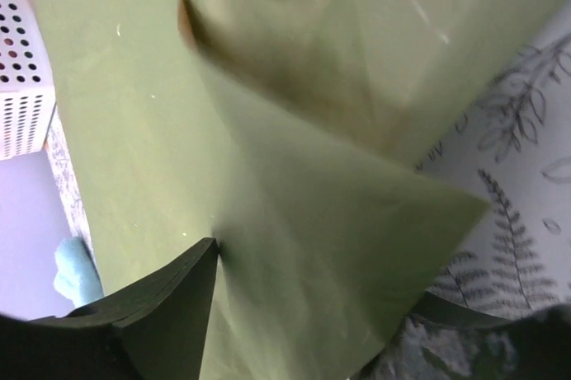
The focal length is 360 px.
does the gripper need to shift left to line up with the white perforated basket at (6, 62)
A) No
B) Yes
B
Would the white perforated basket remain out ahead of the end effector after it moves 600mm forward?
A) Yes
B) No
B
